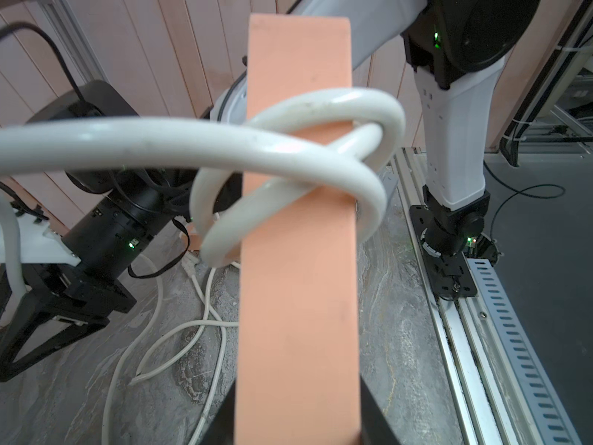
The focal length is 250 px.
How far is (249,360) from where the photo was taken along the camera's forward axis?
5.9 centimetres

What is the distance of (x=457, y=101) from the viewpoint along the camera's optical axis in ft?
0.796

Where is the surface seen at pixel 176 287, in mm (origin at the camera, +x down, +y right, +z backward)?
(110, -217, -448)

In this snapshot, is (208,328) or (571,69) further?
(571,69)

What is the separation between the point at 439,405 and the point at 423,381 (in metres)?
0.030

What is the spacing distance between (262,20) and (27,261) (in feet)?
0.807

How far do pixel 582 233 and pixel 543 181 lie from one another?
0.479 feet

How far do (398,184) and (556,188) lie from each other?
342 mm

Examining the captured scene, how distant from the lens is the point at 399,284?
0.431 metres

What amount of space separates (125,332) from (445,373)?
49.0cm

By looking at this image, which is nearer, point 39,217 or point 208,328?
point 39,217

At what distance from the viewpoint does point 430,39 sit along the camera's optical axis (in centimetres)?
20.8

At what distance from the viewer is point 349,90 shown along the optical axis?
0.064 m

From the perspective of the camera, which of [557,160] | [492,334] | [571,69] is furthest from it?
[557,160]

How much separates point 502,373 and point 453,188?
0.251 meters

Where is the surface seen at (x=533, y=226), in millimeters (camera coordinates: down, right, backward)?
(8, 475, -497)

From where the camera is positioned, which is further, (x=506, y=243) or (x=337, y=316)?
(x=506, y=243)

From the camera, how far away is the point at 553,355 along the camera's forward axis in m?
0.352

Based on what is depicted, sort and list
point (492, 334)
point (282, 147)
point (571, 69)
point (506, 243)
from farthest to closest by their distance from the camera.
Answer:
point (571, 69), point (506, 243), point (492, 334), point (282, 147)

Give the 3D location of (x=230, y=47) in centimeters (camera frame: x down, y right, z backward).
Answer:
(-35.4, -14.3, -54.7)

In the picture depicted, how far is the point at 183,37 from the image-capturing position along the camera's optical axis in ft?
1.757

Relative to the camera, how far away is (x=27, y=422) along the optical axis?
330 mm

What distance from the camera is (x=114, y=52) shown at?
55.7 centimetres
